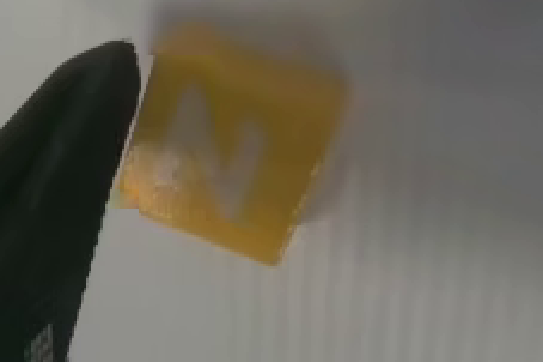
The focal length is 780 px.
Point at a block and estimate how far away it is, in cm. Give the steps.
Location: (238, 118)
Opposite edges: (192, 233), (259, 54)
Size in the image = √((259 − 192)² + (233 − 54)²) = 191 px
Actual size ≈ 3.1 cm
Distance from the camera = focal length × actual size / size in the image = 780 × 3.1 / 191 = 12.7 cm
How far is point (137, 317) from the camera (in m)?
0.153
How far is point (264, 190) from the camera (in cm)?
12.2
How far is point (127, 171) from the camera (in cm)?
12.4
